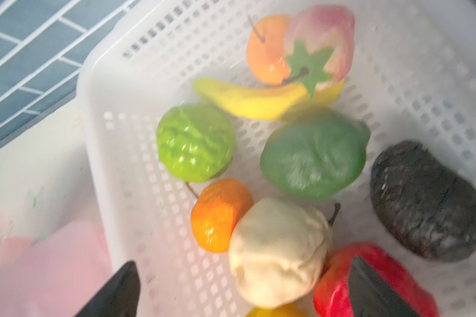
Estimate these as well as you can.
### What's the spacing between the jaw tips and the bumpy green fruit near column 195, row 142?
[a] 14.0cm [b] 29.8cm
a

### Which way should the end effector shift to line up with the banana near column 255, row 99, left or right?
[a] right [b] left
a

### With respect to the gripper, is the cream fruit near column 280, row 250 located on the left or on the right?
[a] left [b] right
b

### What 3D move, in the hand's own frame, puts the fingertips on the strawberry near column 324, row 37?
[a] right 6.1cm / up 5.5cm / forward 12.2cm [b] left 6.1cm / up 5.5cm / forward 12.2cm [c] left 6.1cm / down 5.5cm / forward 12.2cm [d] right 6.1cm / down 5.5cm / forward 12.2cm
a

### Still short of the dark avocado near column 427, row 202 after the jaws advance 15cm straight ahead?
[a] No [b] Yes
a

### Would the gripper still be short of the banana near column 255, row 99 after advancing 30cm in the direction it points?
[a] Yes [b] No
b

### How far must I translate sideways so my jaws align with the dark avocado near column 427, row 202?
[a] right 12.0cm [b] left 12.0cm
a

